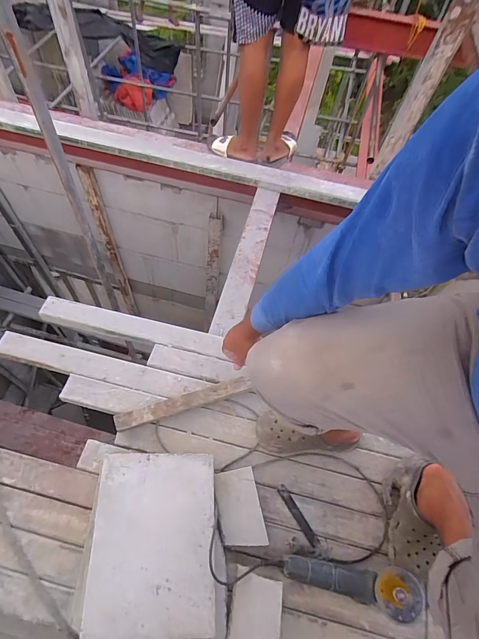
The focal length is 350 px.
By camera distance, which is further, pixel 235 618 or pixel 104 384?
pixel 104 384

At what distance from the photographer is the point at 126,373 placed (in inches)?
40.09

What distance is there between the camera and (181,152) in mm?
1601

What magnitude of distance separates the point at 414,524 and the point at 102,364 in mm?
930

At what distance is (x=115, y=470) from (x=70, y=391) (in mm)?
309

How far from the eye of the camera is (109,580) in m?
0.668

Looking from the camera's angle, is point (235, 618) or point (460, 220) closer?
point (460, 220)

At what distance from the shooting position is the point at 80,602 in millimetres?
687

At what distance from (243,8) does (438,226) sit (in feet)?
4.385

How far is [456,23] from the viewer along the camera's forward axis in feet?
4.169

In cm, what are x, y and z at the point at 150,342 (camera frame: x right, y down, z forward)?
(-28.7, 7.6, 109.3)

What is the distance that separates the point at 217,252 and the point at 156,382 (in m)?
1.367

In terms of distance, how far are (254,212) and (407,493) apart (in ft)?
3.752

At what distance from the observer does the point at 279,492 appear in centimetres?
90.2

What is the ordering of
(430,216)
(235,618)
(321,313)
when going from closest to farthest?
1. (430,216)
2. (321,313)
3. (235,618)

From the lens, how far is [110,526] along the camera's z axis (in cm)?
72.1

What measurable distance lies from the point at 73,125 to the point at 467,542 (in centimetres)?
209.8

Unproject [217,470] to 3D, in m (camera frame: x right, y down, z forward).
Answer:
(-0.059, 0.402, 0.898)

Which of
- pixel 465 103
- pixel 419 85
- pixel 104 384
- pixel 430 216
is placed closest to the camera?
pixel 465 103

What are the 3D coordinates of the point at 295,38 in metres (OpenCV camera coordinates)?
(0.195, -0.995, 1.290)

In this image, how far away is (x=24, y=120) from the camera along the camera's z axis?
1655 millimetres

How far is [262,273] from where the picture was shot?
2170mm

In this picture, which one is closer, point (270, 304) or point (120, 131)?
point (270, 304)
